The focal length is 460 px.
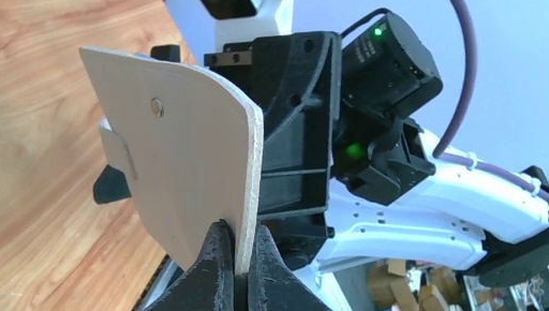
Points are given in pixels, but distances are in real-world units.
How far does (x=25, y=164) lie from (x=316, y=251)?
291 millimetres

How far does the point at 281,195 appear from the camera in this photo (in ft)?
0.846

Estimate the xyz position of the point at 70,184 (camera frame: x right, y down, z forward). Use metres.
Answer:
(-0.180, 0.026, 0.396)

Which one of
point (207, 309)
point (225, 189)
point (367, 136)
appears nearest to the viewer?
point (207, 309)

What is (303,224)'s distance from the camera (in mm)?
478

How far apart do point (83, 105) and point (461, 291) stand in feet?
15.692

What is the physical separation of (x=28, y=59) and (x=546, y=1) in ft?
2.133

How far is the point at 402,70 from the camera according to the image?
331 millimetres

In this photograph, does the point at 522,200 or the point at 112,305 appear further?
the point at 522,200

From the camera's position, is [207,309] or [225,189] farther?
[225,189]

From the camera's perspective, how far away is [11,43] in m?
0.393

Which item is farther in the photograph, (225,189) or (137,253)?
(137,253)

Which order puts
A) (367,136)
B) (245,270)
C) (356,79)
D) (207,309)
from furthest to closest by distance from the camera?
(367,136) > (356,79) > (245,270) > (207,309)

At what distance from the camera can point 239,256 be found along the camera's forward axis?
0.111 metres

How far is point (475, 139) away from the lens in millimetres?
759

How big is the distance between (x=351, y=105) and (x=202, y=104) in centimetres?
23.1

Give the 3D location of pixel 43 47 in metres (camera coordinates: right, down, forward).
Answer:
(-0.218, -0.102, 0.427)

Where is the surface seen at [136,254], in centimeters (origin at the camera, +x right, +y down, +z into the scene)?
(-13.5, 9.7, 44.1)

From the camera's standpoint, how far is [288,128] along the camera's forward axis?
0.847 ft

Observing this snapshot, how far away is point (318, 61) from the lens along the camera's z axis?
0.253 metres

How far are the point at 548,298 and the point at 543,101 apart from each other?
4.515 metres

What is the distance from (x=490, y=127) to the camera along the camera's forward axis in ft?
2.446

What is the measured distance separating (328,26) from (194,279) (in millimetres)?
677
